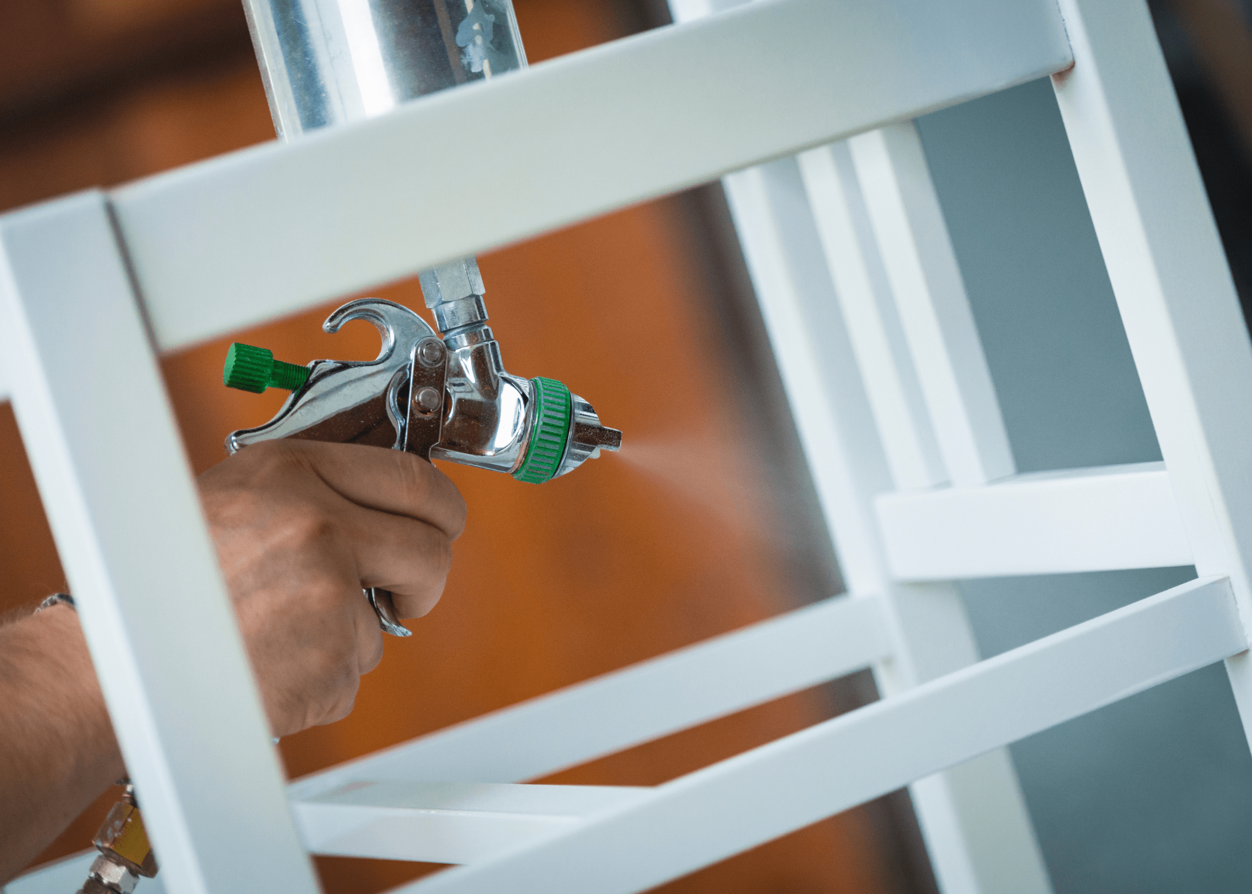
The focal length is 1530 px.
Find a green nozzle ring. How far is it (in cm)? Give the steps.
Pixel: (547, 432)
Edge pixels: (536, 483), (556, 381)
Size in the image = √((556 - 536)² + (483 - 381)²) = 104 px
True size ≈ 4.0 cm
Distance from the camera = focal length × true size / size in the image = 1530 × 4.0 / 104 = 58.8 cm
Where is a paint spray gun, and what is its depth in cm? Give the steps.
Pixel: (426, 401)
Edge pixels: (223, 371), (617, 431)
Size in the image = √((617 - 223)² + (431 - 371)²) = 399 px
True size ≈ 15.4 cm
Distance from the camera = focal length × true size / size in the image = 1530 × 15.4 / 399 = 59.1 cm
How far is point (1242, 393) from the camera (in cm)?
51.0
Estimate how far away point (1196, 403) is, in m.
0.505
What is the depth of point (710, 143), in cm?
45.6
